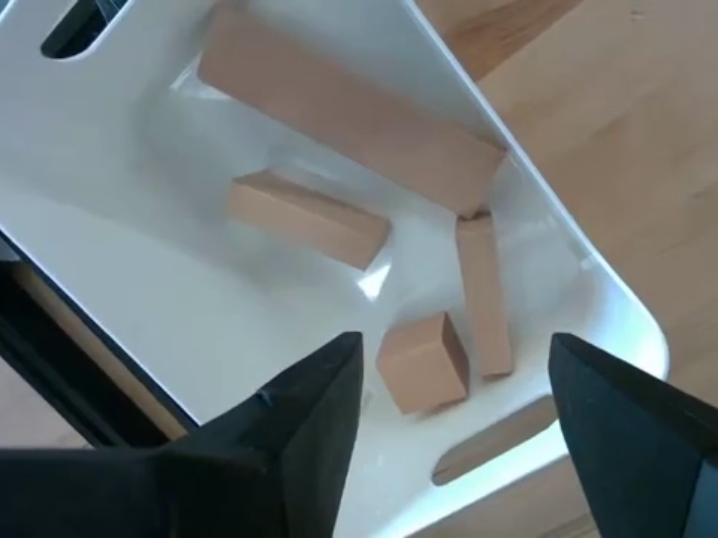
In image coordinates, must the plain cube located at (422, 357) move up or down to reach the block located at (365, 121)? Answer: up
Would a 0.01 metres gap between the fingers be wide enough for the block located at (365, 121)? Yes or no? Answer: no
